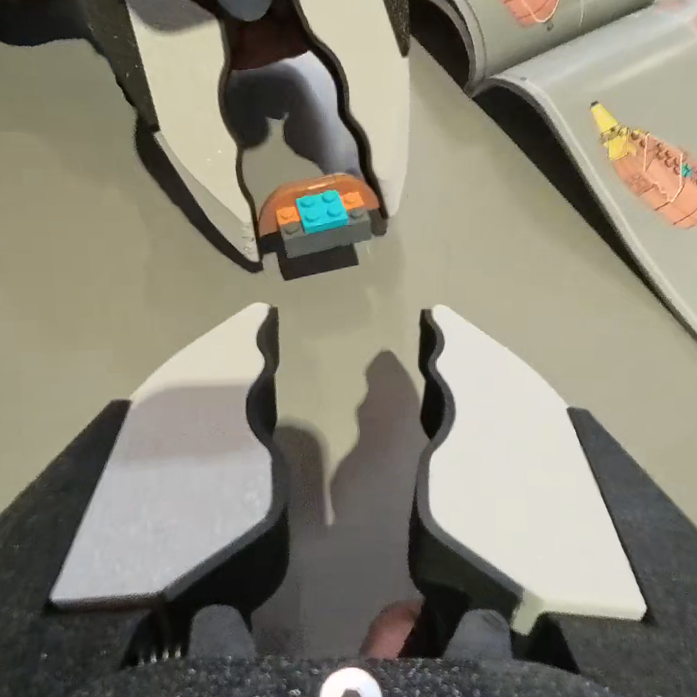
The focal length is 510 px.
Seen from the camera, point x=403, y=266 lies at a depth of 21.7 centimetres.
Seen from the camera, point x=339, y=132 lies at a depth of 24.4 centimetres.
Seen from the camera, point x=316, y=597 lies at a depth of 16.8 centimetres.
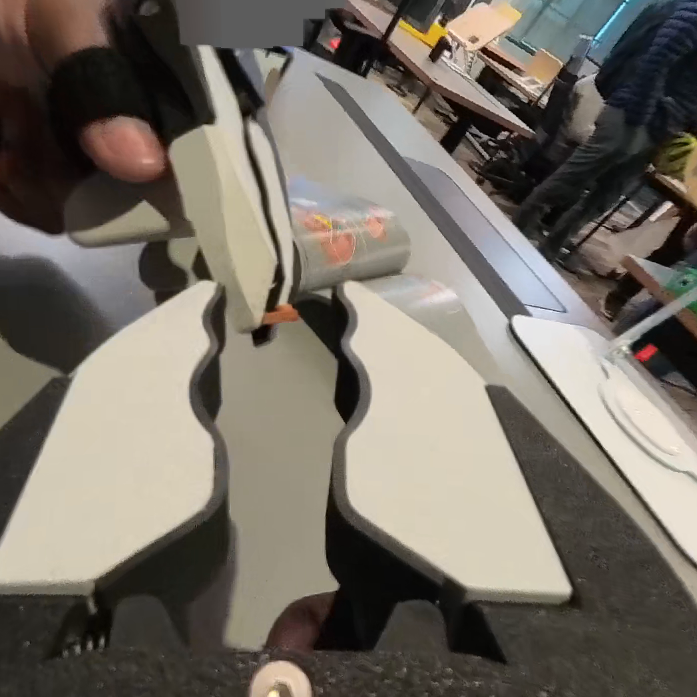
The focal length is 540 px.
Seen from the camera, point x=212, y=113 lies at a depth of 13.7 centimetres.
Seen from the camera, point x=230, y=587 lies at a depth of 18.3 centimetres.
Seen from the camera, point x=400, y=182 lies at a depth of 58.6 centimetres.
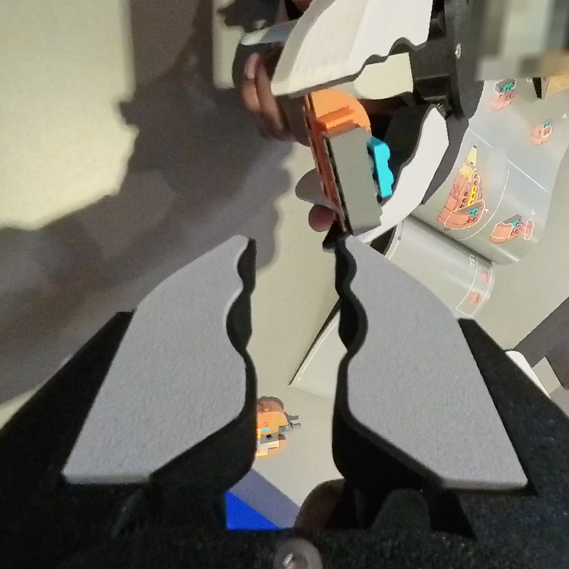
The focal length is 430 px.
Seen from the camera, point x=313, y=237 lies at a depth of 33.5 centimetres.
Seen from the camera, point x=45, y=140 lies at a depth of 25.8 centimetres.
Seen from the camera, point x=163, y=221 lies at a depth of 29.7 centimetres.
